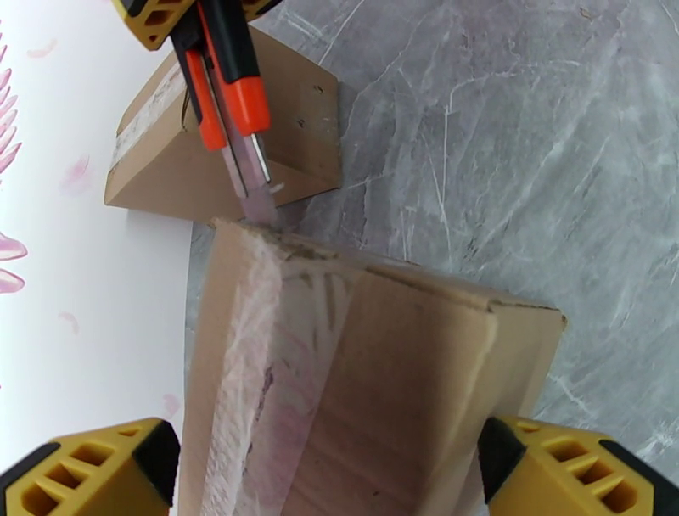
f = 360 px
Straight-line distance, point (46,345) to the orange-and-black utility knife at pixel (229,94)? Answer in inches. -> approx. 17.9 inches
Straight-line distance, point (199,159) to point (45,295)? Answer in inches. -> approx. 12.6 inches
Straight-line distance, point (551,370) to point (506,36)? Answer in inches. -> approx. 10.4 inches
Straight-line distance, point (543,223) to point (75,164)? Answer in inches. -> approx. 21.3 inches
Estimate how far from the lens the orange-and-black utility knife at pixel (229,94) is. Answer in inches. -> approx. 4.2 inches
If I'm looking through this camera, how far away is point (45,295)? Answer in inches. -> approx. 13.9 inches
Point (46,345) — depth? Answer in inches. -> approx. 13.7 inches
